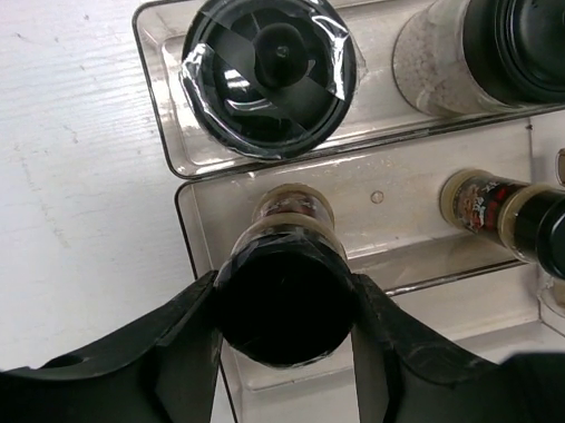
Does this frame include the black-capped jar? Yes or no?
Answer:
Yes
How far is pixel [318, 210] from me, looking through this camera? Roughly is fine.
Answer:
About 19 cm
